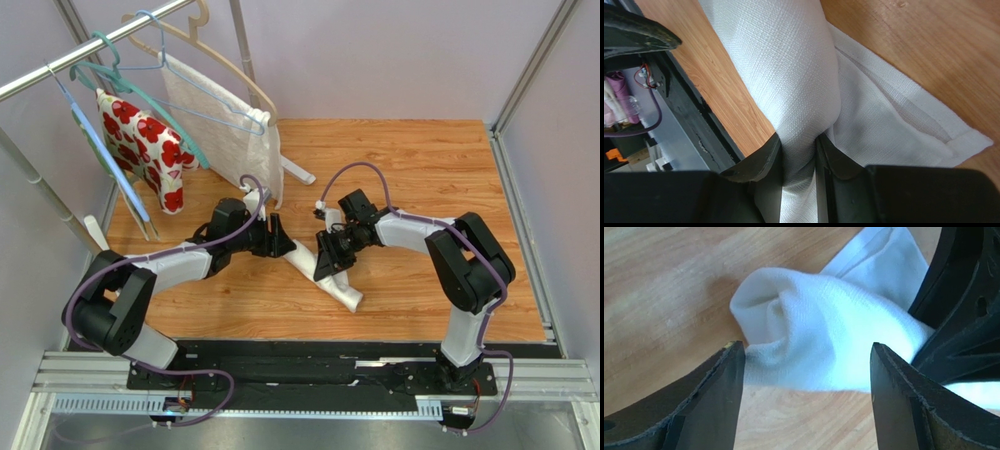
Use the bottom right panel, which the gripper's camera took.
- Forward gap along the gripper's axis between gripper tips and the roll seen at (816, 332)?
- 0.8 inches.
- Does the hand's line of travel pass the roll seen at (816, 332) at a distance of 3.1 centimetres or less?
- Yes.
